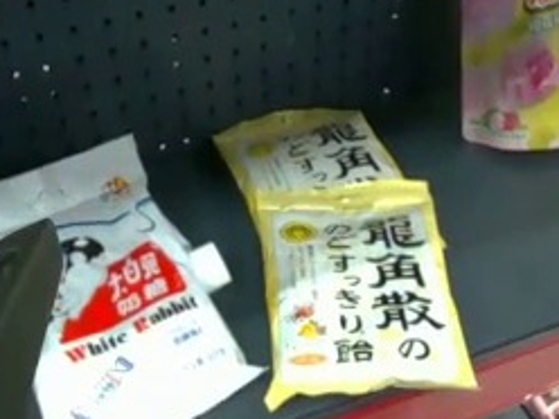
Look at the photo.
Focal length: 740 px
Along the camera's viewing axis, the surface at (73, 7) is 53.3 cm out.
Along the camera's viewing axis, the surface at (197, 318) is 46.6 cm out.
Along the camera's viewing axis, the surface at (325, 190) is 57.5 cm out.
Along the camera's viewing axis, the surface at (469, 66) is 62.1 cm out.
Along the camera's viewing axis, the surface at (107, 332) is 45.2 cm out.
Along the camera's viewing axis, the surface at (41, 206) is 51.2 cm out.
